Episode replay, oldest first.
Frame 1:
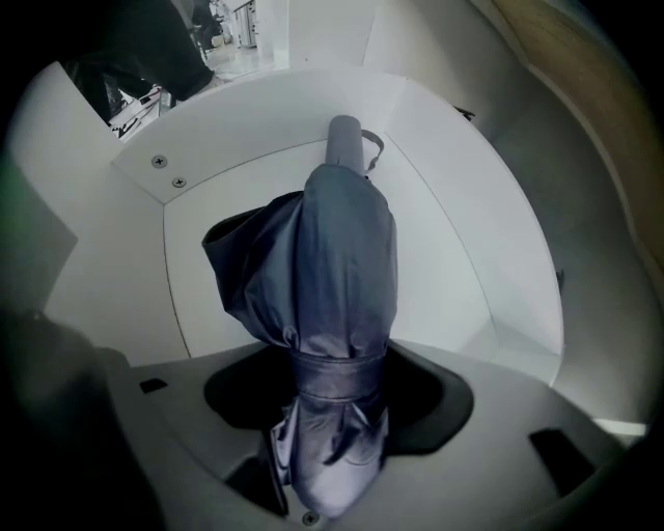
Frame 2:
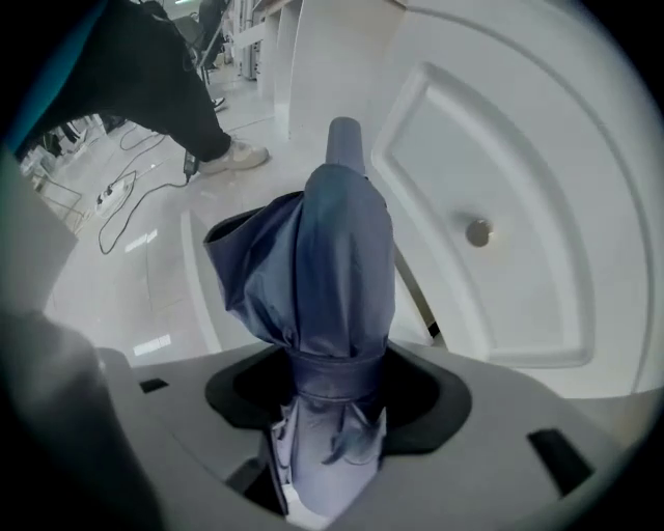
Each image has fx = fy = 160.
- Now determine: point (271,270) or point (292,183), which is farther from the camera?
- Point (292,183)
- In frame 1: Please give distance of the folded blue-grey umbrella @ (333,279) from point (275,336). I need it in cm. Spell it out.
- Four centimetres
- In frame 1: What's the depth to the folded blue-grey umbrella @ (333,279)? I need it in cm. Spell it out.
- Seven centimetres
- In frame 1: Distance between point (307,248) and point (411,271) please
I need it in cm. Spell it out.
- Twenty-five centimetres
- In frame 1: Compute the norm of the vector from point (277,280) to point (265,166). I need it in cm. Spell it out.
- Thirty-three centimetres
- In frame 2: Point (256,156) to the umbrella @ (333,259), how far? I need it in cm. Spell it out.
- Sixty-seven centimetres
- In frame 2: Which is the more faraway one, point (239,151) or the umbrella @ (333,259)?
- Point (239,151)
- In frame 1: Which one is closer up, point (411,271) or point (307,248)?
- Point (307,248)
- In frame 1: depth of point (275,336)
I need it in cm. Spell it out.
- Seven centimetres
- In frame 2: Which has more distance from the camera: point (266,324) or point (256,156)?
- Point (256,156)
